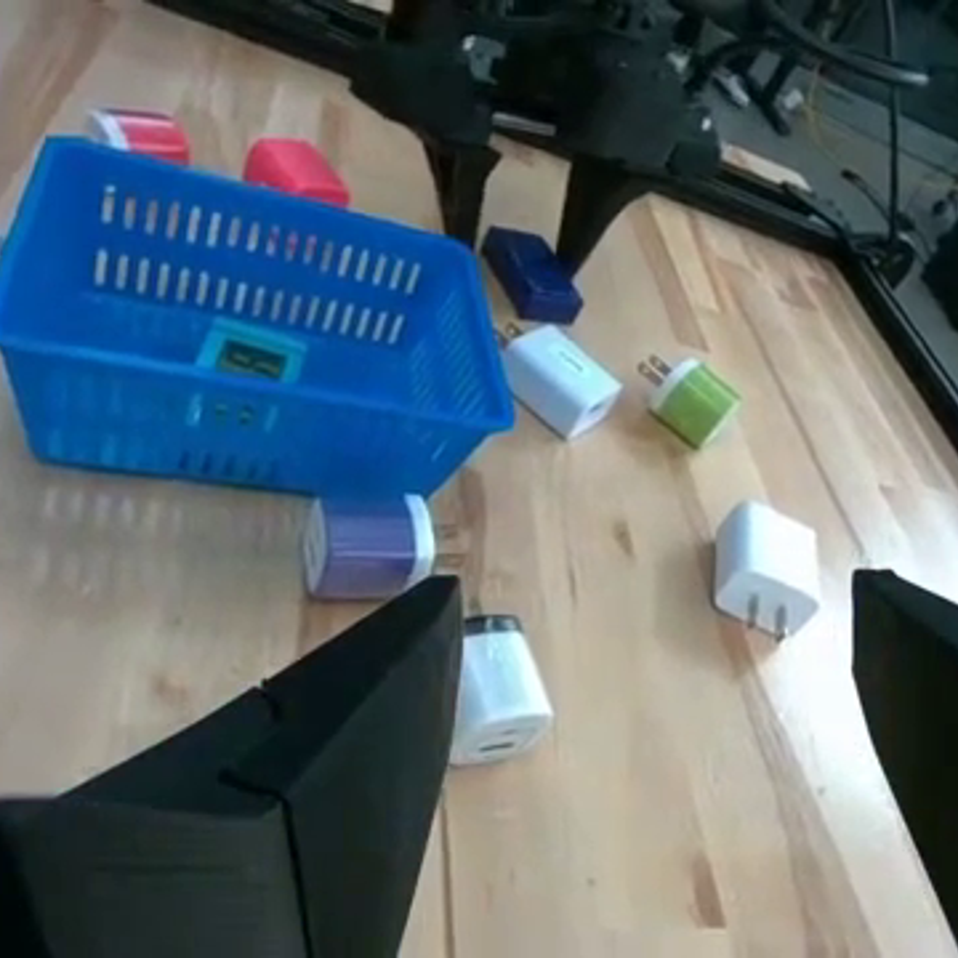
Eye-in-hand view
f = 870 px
the navy block left-right relation to gripper: left
gripper advance needed to reach the navy block: 0.367 metres
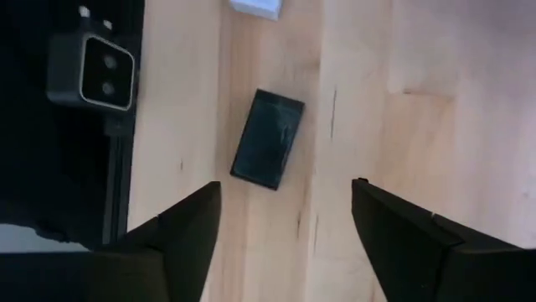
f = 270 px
gripper advance needed to reach the black block: 0.075 metres
